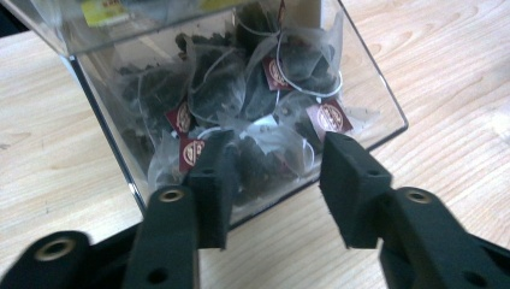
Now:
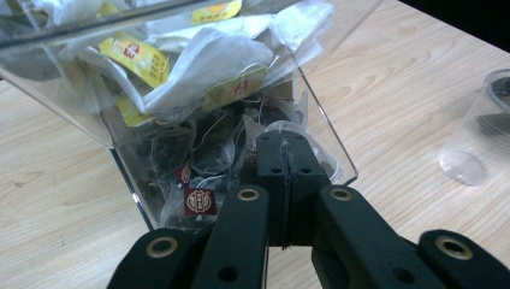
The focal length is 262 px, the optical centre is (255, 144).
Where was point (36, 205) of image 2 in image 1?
[21, 168]
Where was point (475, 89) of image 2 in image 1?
out of view
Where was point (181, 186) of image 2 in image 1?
[176, 135]
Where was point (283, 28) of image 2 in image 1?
out of view
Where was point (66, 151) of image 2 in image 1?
[57, 112]
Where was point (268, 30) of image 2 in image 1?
out of view
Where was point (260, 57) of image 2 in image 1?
out of view
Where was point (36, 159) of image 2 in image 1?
[24, 120]
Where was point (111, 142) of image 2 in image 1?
[66, 49]
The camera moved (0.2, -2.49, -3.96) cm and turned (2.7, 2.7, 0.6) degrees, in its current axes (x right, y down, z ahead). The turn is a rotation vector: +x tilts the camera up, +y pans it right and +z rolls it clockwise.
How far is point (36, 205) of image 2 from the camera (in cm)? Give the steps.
In image 1: (21, 168)
Lens distortion: small
Without the rotation = (21, 168) rotated by (-2.7, -2.7, -0.6) degrees = (-3, 185)
Parallax in x = -3 - 36 = -39 px
Pixels from centre = -3 - 255 = -258 px
Depth = (focal length · move right - pixels from centre · move ahead) / parallax = (262 · 0.2 - (-258) · (-3.96)) / (-39) = (52.4 - 1021.68) / (-39) = -969.28 / (-39) = 24.9 cm
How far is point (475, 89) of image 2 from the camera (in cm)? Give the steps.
In image 1: out of view, so can't triangulate
Depth by eye ≈ 34.9 cm
